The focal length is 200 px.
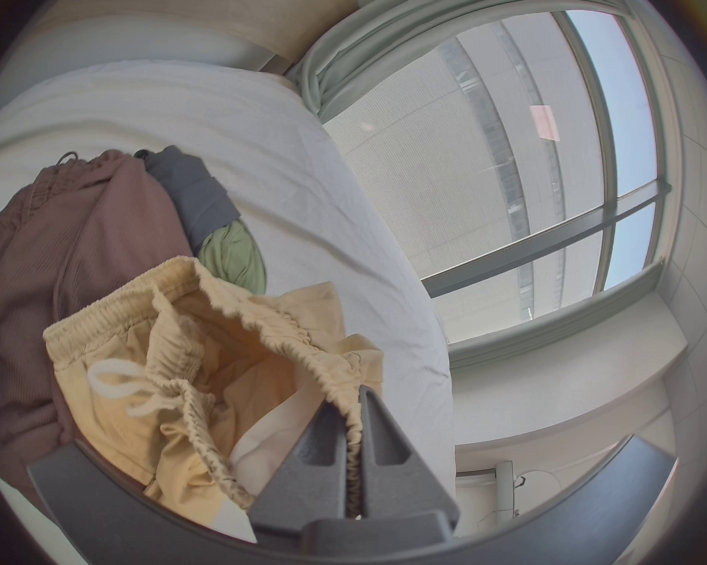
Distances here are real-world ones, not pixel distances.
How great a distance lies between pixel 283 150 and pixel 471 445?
250.0 cm

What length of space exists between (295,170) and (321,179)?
131 millimetres

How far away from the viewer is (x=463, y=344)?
1.691 meters

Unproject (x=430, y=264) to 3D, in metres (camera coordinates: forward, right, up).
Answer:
(1.423, 0.562, 0.134)

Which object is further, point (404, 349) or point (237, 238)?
point (404, 349)

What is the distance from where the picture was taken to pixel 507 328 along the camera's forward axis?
155.2 centimetres

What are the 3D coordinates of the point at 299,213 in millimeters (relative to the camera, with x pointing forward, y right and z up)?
(436, -121, 157)

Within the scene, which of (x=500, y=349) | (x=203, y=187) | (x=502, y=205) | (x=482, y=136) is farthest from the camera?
(x=500, y=349)

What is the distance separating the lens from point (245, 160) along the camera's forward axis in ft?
1.103

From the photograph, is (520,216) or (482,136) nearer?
(482,136)

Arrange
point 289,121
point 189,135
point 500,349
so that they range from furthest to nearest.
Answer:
point 500,349
point 289,121
point 189,135

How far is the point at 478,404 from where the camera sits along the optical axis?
5.133 ft

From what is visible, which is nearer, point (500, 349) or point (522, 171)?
point (522, 171)

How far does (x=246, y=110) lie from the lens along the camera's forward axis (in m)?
0.376

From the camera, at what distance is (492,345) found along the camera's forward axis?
5.156 feet

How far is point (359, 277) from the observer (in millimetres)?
580

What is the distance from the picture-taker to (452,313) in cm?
156.6

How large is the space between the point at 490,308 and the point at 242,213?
70.66 inches

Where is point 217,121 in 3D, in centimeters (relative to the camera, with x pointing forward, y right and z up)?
(29.2, -27.5, 33.2)

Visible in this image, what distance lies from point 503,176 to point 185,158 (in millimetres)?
1420

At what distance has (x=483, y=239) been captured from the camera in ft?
4.007

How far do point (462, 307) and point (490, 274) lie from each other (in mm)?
372

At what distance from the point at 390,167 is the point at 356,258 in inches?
29.87
